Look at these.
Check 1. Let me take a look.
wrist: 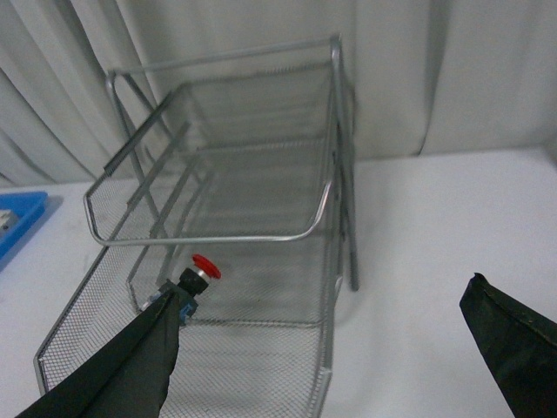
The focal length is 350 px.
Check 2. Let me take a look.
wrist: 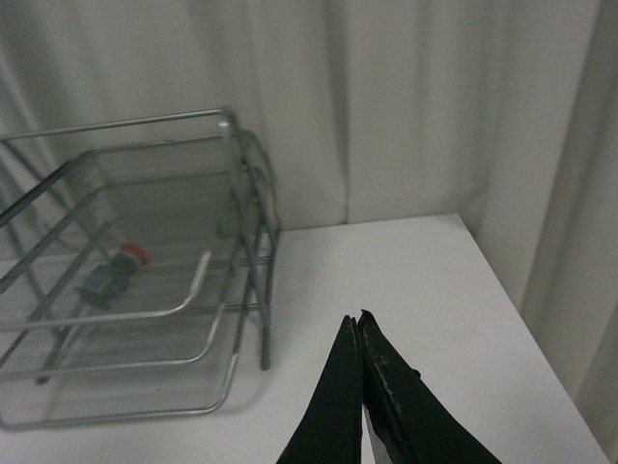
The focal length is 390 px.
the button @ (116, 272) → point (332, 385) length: 44.1 cm
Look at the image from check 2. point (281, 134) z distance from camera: 54.8 cm
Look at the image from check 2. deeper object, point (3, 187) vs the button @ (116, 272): point (3, 187)
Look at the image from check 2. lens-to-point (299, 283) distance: 55.7 cm
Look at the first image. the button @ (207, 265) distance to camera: 34.9 cm
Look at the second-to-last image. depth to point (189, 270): 34.9 cm
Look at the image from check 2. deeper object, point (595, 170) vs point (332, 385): point (595, 170)
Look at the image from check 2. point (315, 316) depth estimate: 50.3 cm
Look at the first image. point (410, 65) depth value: 48.8 cm
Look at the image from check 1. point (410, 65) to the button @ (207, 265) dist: 39.3 cm
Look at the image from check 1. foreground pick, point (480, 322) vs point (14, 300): point (480, 322)
